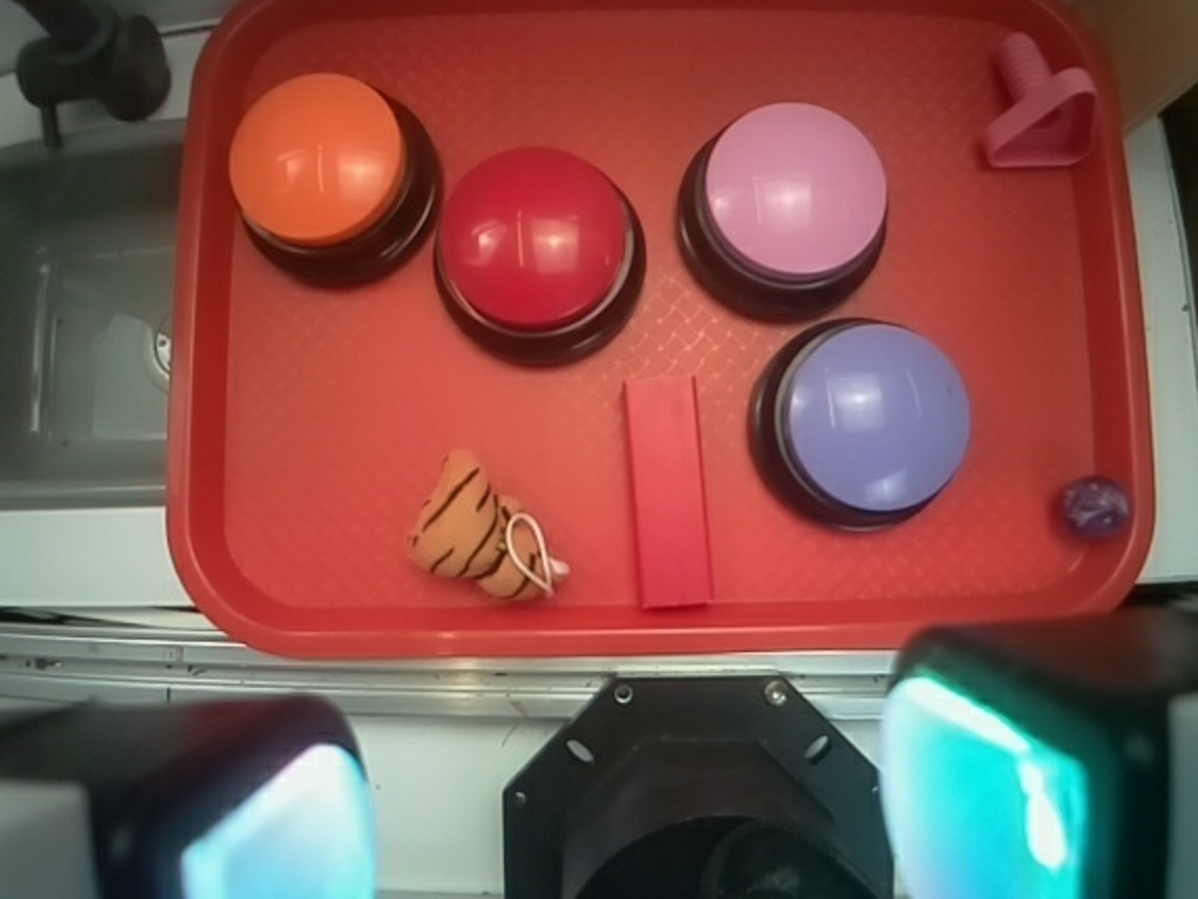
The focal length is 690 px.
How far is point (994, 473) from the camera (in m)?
0.30
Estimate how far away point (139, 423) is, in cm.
30.1
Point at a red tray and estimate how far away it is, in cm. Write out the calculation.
Position in the image: (323, 402)
Endpoints: (176, 318), (1140, 318)
Apparent size = 1140 - 176 = 964 px
True size ≈ 41.8 cm
Distance = focal length × true size / apparent size = 690 × 41.8 / 964 = 29.9 cm
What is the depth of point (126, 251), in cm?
30.5
